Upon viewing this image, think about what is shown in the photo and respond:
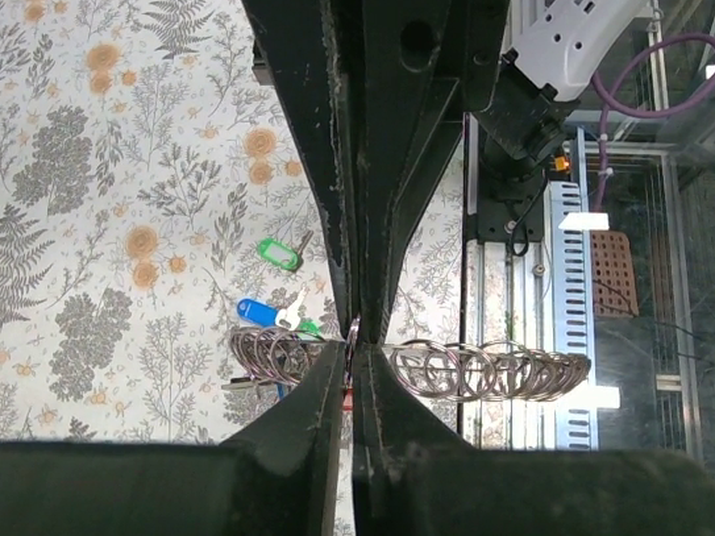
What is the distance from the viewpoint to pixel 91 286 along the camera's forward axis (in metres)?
0.583

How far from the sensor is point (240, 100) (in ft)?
2.113

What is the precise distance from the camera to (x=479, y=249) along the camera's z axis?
55.5 centimetres

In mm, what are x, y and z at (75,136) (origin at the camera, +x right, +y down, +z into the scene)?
(-358, -167, 651)

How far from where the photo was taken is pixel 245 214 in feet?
1.948

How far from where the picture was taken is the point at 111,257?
0.592 metres

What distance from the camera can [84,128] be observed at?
653 mm

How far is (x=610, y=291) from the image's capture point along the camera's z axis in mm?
530

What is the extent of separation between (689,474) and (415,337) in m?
0.504

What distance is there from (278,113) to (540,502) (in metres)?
0.644

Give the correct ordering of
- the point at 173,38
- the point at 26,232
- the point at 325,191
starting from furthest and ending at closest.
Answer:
the point at 173,38, the point at 26,232, the point at 325,191

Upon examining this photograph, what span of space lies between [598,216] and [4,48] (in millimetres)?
801

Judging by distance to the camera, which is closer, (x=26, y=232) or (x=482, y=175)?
(x=482, y=175)

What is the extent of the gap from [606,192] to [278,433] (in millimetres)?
578

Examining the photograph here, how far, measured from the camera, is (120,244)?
597 mm

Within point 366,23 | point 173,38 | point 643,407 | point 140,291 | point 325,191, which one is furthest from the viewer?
point 173,38

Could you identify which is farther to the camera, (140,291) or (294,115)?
(140,291)

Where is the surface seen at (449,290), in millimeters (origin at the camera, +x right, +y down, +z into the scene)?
(98, 24, 544)

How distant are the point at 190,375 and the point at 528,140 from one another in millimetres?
410

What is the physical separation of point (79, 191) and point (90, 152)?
5.4 centimetres

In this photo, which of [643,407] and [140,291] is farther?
[140,291]

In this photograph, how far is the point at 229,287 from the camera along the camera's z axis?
1.860 ft

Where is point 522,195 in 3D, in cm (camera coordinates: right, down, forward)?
(17.9, -7.8, 55.8)
